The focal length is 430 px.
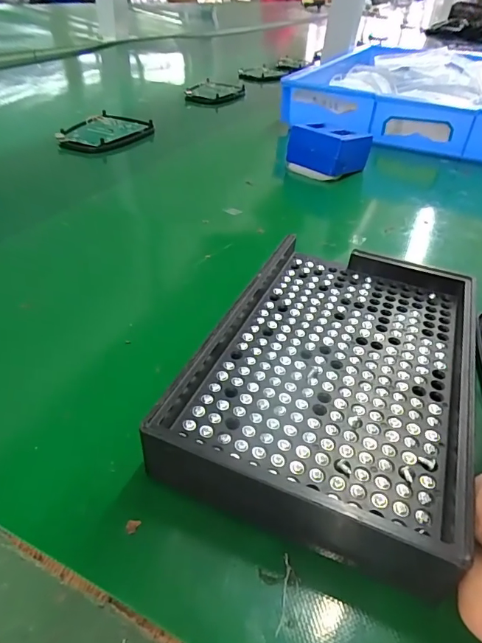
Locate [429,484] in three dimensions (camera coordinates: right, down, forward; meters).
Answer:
(0.054, 0.047, 0.125)

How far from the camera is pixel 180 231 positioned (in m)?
0.911

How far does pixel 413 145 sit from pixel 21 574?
1.483 ft

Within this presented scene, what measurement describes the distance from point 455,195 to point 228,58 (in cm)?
104.5

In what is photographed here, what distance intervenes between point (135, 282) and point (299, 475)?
1086 mm

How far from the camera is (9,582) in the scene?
4.42 inches

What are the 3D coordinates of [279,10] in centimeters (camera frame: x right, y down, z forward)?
(17.2, -138.4, 192.3)

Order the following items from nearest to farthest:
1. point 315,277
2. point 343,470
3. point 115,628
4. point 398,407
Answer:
point 115,628 → point 343,470 → point 398,407 → point 315,277

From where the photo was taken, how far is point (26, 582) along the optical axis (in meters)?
0.112

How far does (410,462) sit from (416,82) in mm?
581

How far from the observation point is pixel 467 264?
42.7 centimetres

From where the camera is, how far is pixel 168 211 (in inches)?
33.96

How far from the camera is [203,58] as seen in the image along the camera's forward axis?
1.182 metres

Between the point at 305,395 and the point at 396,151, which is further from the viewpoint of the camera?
the point at 396,151

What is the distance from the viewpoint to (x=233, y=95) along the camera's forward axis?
59.0cm

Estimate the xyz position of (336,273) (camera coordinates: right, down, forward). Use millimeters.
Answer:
(47, -24, 213)

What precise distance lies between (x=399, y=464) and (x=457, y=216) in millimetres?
366

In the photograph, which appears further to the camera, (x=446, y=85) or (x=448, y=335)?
(x=446, y=85)

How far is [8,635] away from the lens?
0.103m

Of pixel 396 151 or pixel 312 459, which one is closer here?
pixel 312 459

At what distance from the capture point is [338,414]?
0.470 ft

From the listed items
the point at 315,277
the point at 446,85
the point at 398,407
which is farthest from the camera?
the point at 446,85
